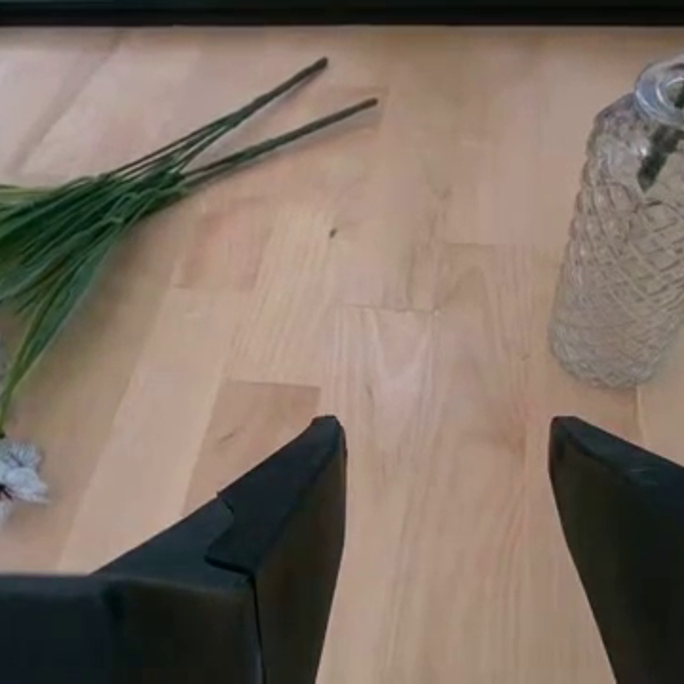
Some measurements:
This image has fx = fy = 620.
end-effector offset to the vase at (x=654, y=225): Right 7.1 cm; up 2.6 cm; forward 9.4 cm.
